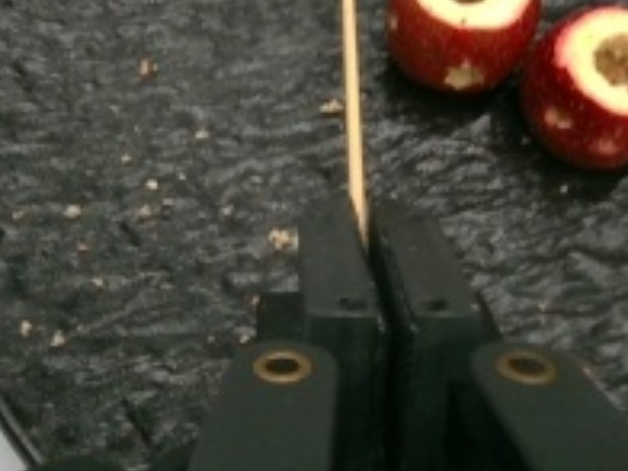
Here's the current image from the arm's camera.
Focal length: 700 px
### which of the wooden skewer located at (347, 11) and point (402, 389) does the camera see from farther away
It would be the wooden skewer located at (347, 11).

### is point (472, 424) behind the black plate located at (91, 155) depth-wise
no

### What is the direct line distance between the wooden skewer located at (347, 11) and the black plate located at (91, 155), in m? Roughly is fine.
Looks like 0.06 meters.

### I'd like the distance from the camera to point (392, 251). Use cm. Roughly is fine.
Its depth is about 9 centimeters.

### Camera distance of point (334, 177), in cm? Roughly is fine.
Estimated at 14 centimeters.

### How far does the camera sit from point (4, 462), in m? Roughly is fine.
It's 0.12 meters away.

